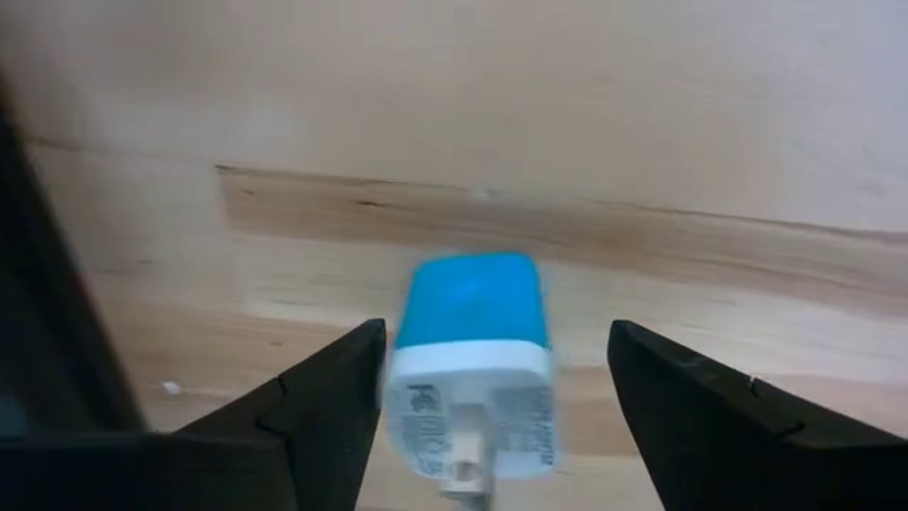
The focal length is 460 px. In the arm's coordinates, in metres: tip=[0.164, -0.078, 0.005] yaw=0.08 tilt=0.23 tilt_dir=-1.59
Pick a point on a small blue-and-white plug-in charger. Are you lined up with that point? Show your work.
Small blue-and-white plug-in charger: pixel (470, 369)
Where the gripper would land: (500, 340)
Error right in the picture: about -0.007 m
Error up in the picture: about 0.017 m, after correcting for the viewing angle (in raw pixels, the point is below the landing spot)
Picture right, in the arm's axes = (cos(yaw), sin(yaw)) = (cos(0.08), sin(0.08)) = (0.997, 0.080)
Picture up, in the arm's axes = (-sin(yaw), cos(yaw)) = (-0.080, 0.997)
Move = error right * picture right + error up * picture up = -0.007 * (0.997, 0.080) + 0.017 * (-0.080, 0.997) = (-0.008, 0.016) m
Target = tip + move = (0.164, -0.078) + (-0.008, 0.016) = (0.156, -0.062) m
Distance to move = sqrt((-0.008)^2 + 0.016^2) = 0.018 m
Lined up (within 0.02 m)? 0.018 < 0.02, so yes
